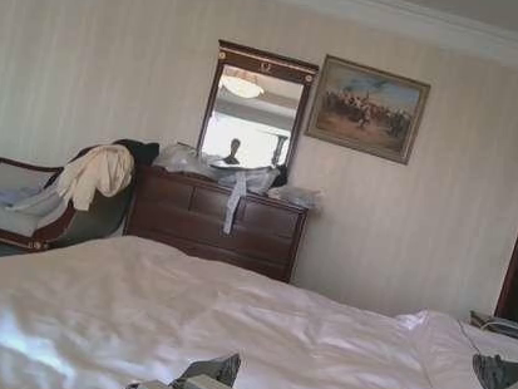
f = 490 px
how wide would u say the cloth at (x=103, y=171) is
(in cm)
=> 29 cm, roughly.
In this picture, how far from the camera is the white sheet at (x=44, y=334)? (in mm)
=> 784 mm, roughly.
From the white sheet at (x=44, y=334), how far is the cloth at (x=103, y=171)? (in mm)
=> That's roughly 2466 mm.
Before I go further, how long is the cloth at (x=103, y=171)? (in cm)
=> About 48 cm, I think.
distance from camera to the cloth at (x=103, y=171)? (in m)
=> Roughly 2.98 m from the viewpoint.
